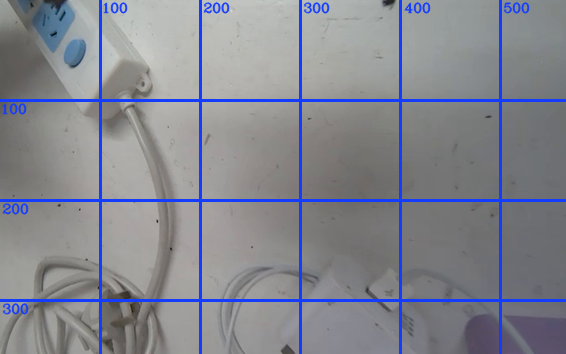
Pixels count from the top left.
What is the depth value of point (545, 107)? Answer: ~161 millimetres.
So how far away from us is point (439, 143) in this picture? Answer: ~172 millimetres.
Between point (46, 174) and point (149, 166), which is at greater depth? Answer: Point (46, 174).
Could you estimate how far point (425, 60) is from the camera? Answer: ~169 millimetres.
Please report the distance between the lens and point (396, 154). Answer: ~177 millimetres.
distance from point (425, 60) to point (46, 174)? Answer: ~299 millimetres.
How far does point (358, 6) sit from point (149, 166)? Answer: ~159 millimetres.
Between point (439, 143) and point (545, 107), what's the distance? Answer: ~43 millimetres.
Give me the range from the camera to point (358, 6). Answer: ~172 millimetres.
